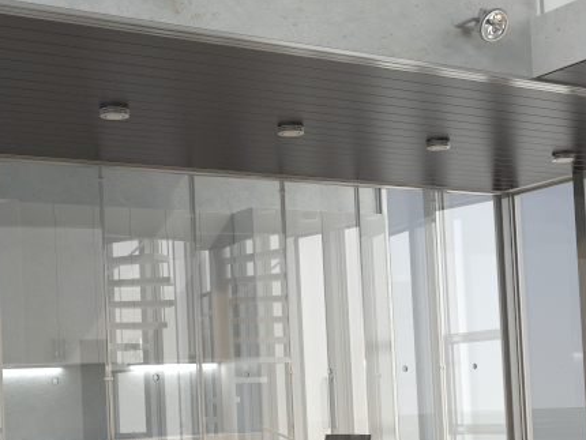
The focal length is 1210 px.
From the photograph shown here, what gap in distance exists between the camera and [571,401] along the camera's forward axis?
29.3ft

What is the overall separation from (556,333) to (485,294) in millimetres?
639

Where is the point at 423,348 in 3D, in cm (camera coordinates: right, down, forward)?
(97, 95, 894)

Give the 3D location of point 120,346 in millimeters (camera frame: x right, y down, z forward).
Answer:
(-1088, 805, 7702)

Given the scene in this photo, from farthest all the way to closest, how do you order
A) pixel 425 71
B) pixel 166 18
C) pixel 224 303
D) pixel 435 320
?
pixel 435 320 > pixel 224 303 > pixel 425 71 > pixel 166 18

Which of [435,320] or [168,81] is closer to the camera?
[168,81]

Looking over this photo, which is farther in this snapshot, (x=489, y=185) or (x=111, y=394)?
(x=489, y=185)

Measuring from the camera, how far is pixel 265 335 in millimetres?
8265

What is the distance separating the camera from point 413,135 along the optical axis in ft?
24.1

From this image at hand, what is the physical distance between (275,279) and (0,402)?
2.06m

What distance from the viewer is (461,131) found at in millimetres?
7294

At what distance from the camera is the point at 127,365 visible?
25.3 ft

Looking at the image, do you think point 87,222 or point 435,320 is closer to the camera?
point 87,222

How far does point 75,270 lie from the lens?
7638mm

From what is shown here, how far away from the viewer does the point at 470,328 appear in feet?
30.3

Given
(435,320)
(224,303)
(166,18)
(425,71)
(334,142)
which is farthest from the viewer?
(435,320)

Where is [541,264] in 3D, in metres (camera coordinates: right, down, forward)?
(1.93, 0.34, 9.28)

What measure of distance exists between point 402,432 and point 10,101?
3.97 metres

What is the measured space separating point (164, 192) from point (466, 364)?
2.74m

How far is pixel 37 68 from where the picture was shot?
18.6ft

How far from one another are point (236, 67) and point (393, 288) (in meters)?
3.52

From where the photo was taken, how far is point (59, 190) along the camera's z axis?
768 cm

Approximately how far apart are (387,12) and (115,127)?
1897mm
